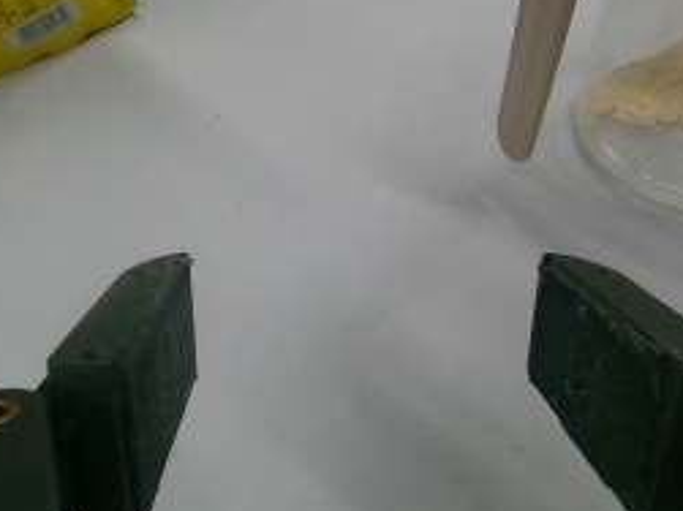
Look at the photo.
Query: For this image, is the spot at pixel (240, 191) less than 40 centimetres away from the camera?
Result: Yes
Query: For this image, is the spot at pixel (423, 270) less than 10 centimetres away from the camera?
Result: No
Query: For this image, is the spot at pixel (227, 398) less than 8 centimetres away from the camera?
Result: No
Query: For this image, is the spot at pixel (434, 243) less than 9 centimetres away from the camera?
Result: No
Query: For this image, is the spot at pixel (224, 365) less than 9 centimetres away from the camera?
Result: No
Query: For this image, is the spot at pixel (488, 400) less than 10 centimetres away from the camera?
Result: No
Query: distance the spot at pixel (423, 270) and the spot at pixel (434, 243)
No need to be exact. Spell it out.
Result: One centimetre
